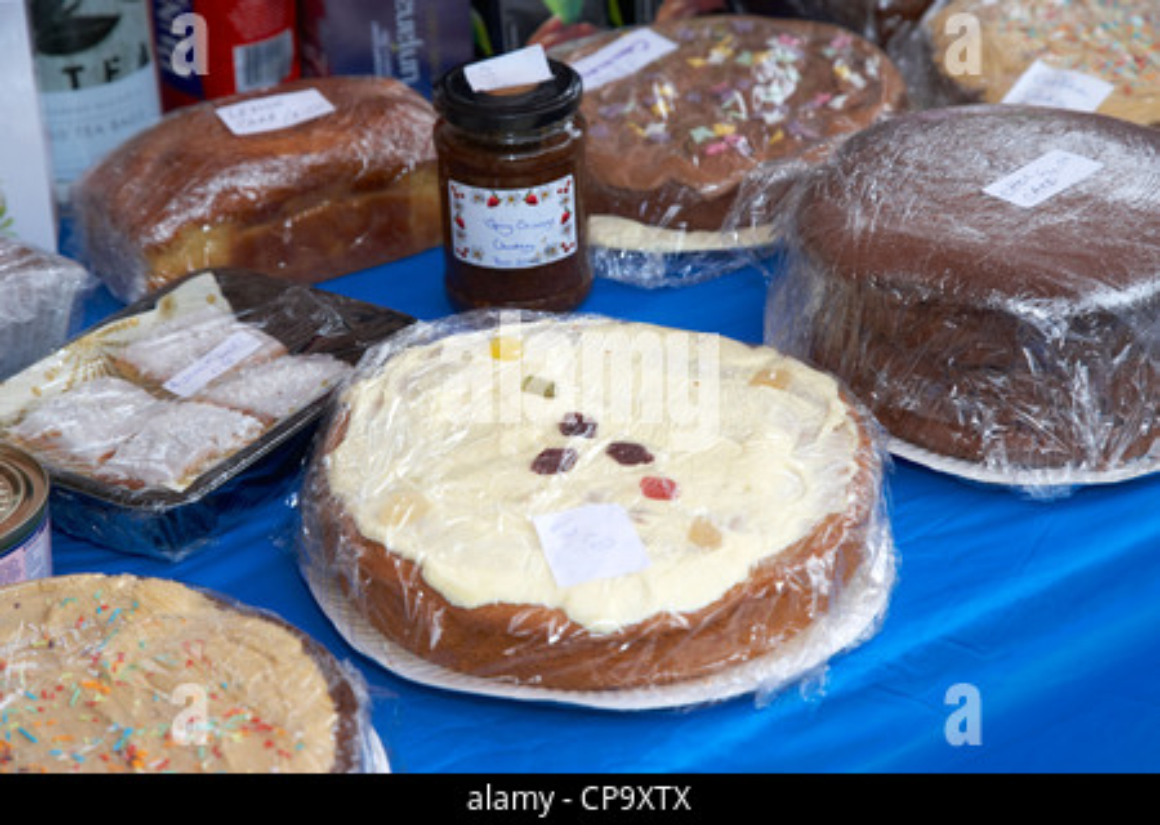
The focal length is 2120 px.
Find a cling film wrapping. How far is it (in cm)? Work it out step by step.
Location: (594, 514)
Edge pixels: (305, 493), (888, 534)
Apparent span = √((888 − 305)² + (534 − 493)²) = 584 px
True span ≈ 24.1 cm
Depth = focal length × true span ÷ apparent span = 2120 × 24.1 ÷ 584 = 87.5 cm
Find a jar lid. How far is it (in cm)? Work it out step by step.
Location: (509, 101)
Edge pixels: (436, 106), (578, 96)
Apparent span = √((578 − 436)² + (106 − 96)²) = 142 px
True span ≈ 6.7 cm
Depth = focal length × true span ÷ apparent span = 2120 × 6.7 ÷ 142 = 100.0 cm
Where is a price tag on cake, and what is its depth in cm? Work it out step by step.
Location: (274, 112)
Edge pixels: (222, 119), (331, 104)
Apparent span = √((331 − 222)² + (119 − 104)²) = 110 px
True span ≈ 5.9 cm
Depth = focal length × true span ÷ apparent span = 2120 × 5.9 ÷ 110 = 113.7 cm
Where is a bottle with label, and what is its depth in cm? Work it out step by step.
Location: (514, 192)
Edge pixels: (506, 88), (524, 308)
Apparent span = √((524 − 506)² + (308 − 88)²) = 221 px
True span ≈ 10.6 cm
Depth = focal length × true span ÷ apparent span = 2120 × 10.6 ÷ 221 = 101.7 cm
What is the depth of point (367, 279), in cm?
113.8
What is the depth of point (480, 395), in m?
0.938
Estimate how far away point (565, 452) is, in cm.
90.2
